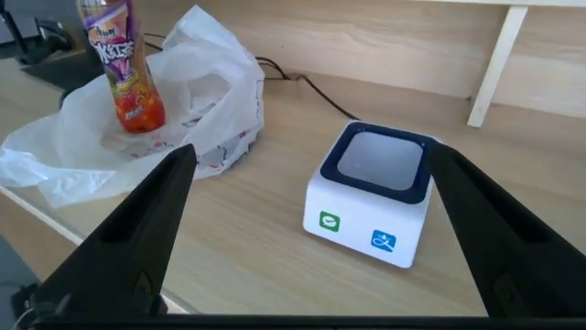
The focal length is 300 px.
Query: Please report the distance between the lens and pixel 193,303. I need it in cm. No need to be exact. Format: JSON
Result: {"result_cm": 23}
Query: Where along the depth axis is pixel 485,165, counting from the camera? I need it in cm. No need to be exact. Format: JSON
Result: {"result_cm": 35}
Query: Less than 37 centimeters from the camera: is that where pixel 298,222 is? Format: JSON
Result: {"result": true}
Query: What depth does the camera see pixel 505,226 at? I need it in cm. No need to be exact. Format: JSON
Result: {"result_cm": 8}
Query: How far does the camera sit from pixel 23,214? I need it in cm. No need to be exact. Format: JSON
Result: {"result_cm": 32}
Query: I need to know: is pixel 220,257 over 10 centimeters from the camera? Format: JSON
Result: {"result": true}
